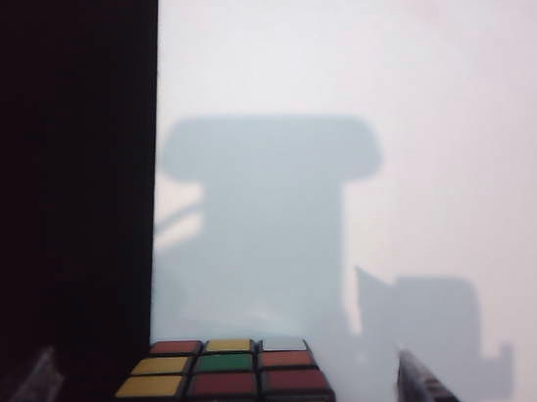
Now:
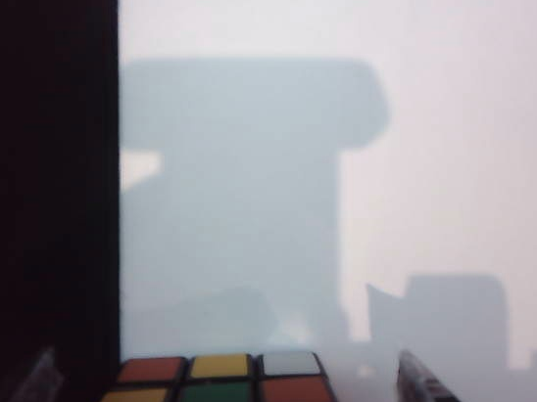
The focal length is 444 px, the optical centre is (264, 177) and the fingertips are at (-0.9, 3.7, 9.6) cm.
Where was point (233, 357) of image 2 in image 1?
[239, 341]
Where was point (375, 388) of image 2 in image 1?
[364, 372]
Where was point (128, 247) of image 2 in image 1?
[161, 254]
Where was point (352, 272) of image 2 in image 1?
[350, 274]
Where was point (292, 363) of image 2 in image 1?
[286, 344]
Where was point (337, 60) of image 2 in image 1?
[334, 115]
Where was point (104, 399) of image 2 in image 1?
[135, 368]
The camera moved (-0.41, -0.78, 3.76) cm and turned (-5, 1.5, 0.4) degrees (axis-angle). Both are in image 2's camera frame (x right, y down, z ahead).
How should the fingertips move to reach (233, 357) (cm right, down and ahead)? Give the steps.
In image 1: (239, 341)
Lens distortion: small
Corrected for the turn = (239, 341) rotated by (5, -1.5, -0.4) degrees = (229, 299)
Disparity in y = 299 - 357 = -58 px
Pixels from centre = 299 - 177 = 122 px
Depth = (focal length * move down - pixels from centre * move ahead) / disparity = (444 * (-0.78) - 122 * 3.76) / (-58) = (-346.32 - 458.72) / (-58) = -805.04 / (-58) = 13.9 cm
Right of the camera = (x - centre x) * depth / focal length = (233 - 264) * 13.9 / 444 = -1.0 cm
Down from the camera = (y - centre y) * depth / focal length = (357 - 177) * 13.9 / 444 = 5.6 cm
From the fingertips = (right, down, depth) - fingertips = (-1.0, 5.6, 13.9) - (-0.9, 3.7, 9.6) = (-0.1, 1.9, 4.3) cm
Between the fingers? no
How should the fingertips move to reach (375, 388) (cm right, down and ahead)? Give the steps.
In image 1: (364, 372)
Lens distortion: small
Corrected for the turn = (364, 372) rotated by (5, -1.5, -0.4) degrees = (350, 326)
Disparity in y = 326 - 388 = -62 px
Pixels from centre = 326 - 177 = 149 px
Depth = (focal length * move down - pixels from centre * move ahead) / disparity = (444 * (-0.78) - 149 * 3.76) / (-62) = (-346.32 - 560.24) / (-62) = -906.56 / (-62) = 14.6 cm
Right of the camera = (x - centre x) * depth / focal length = (375 - 264) * 14.6 / 444 = 3.6 cm
Down from the camera = (y - centre y) * depth / focal length = (388 - 177) * 14.6 / 444 = 6.9 cm
From the fingertips = (right, down, depth) - fingertips = (3.6, 6.9, 14.6) - (-0.9, 3.7, 9.6) = (4.5, 3.2, 5.0) cm
Between the fingers? no
